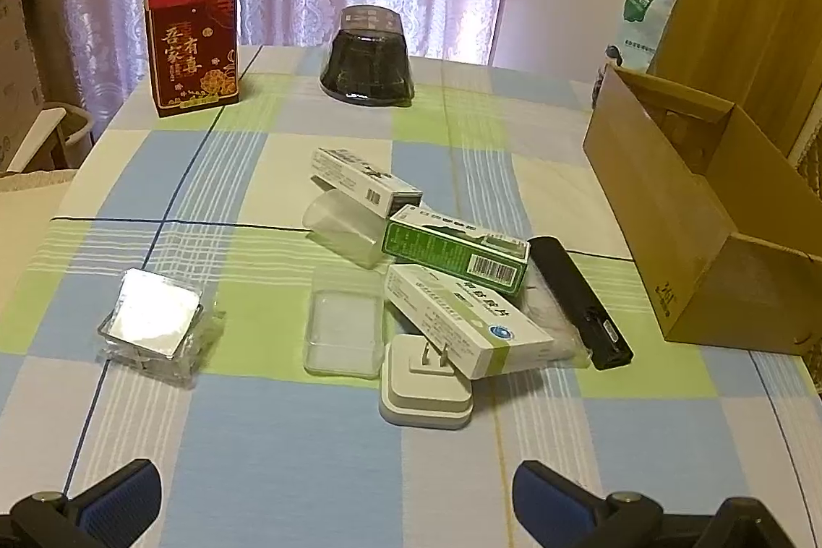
Which way must the camera pan, right or left, for the black remote to leave the frame without ever passing the middle?
Left.

Suppose a drawer is sized exactly for the red gift box at [192, 50]. Could the white plug adapter go in it?
Yes.

If you rotated the image a full 360 degrees, which side of the white plug adapter would the black remote be on, left or right?
Right.

If the image is split into two equal columns numbered 0 and 1 from the left, which holds the red gift box at [192, 50], column 1 or column 0?
Column 0.

